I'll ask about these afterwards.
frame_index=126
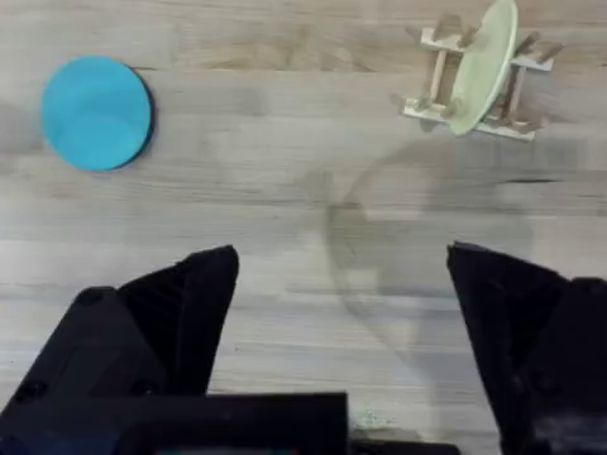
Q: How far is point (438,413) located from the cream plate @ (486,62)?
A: 34.7 cm
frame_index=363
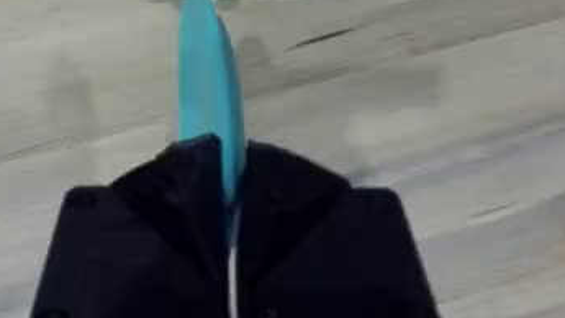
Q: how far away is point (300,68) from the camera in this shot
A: 48.5 cm
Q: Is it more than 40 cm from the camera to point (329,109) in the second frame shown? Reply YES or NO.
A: YES
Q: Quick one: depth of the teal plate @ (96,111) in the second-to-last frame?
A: 49.0 cm
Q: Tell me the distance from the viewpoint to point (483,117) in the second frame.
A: 51.1 cm
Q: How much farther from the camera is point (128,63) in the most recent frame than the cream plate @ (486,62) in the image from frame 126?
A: 10.3 cm
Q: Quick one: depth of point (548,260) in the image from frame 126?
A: 44.7 cm
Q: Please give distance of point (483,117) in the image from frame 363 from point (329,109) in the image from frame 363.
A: 12.9 cm
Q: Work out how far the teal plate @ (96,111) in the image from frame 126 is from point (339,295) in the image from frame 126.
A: 31.2 cm
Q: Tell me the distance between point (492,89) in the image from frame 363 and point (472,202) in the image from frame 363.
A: 9.5 cm
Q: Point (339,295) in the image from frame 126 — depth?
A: 47.7 cm
